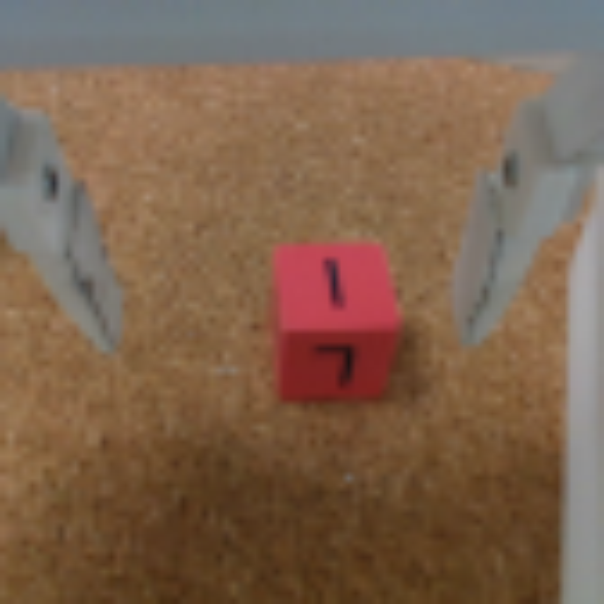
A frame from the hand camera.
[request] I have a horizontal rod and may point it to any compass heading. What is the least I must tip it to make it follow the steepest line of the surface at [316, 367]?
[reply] ~87°
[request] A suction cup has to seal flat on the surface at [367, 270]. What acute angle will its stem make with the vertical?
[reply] ~2°
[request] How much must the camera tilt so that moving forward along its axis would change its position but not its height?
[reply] ~50°
